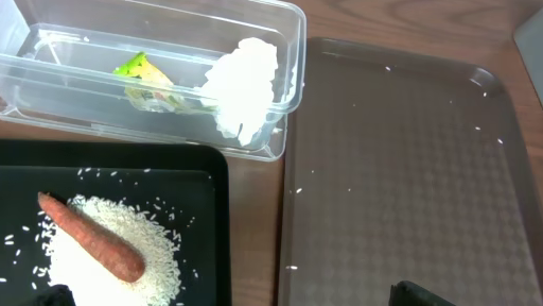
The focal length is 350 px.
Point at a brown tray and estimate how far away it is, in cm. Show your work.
Location: (412, 206)
Opposite edges: (284, 203), (540, 207)
Size in pixels = sqrt((540 - 284)^2 + (207 - 203)^2) = 256 px
Real size ≈ 29.7 cm
Distance from the camera = focal length * real size / size in pixels = 350 * 29.7 / 256 = 40.6 cm
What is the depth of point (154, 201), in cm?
35.3
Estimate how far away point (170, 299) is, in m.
0.317
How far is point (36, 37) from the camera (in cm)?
40.9
